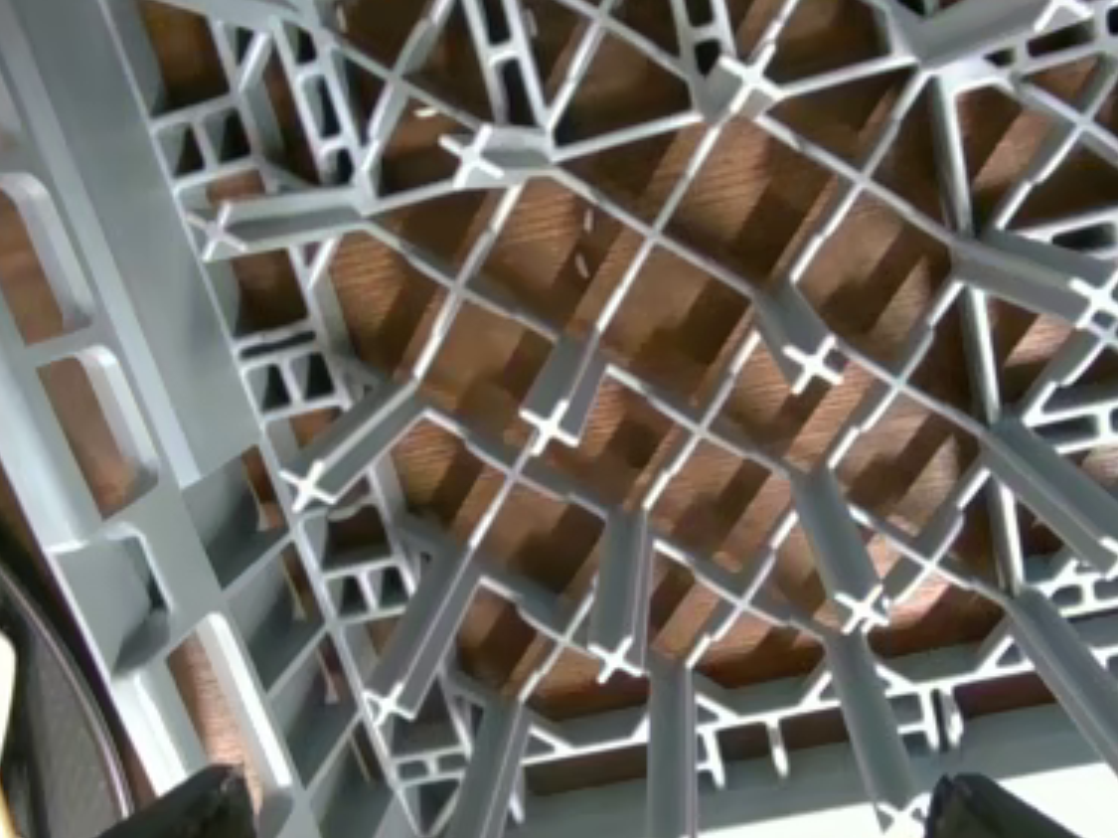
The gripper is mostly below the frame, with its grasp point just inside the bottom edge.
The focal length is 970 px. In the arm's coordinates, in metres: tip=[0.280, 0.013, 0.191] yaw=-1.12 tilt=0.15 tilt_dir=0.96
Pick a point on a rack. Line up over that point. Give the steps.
Rack: pixel (183, 442)
Where the gripper would land: (644, 392)
Gap right in the image ≈ -0.113 m
Gap up in the image ≈ -0.004 m
Image right, in the arm's axes = (cos(yaw), sin(yaw)) = (cos(-1.12), sin(-1.12)) = (0.436, -0.900)
Image up, in the arm's axes = (-sin(yaw), cos(yaw)) = (0.900, 0.436)
Move = gap right × image right + gap up × image up = -0.113 × (0.436, -0.900) + (-0.004) × (0.900, 0.436) = (-0.053, 0.100) m
Target = tip + move = (0.280, 0.013) + (-0.053, 0.100) = (0.227, 0.113) m
Length of the move = √((-0.053)² + 0.100²) = 0.113 m
Lined up already (within 0.02 m)? 0.113 ≥ 0.02, so no
